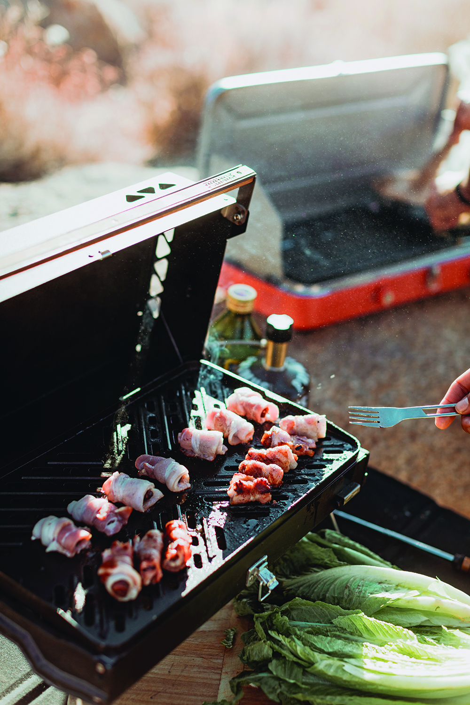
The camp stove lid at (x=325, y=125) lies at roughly 1.805 m from the camera.
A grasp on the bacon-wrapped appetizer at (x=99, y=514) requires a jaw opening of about 0.034 m.
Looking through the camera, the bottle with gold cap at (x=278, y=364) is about 1.102 m away.
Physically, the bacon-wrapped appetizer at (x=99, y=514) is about 0.064 m in length.
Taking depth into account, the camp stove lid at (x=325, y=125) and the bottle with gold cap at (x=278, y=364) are 0.917 m apart.
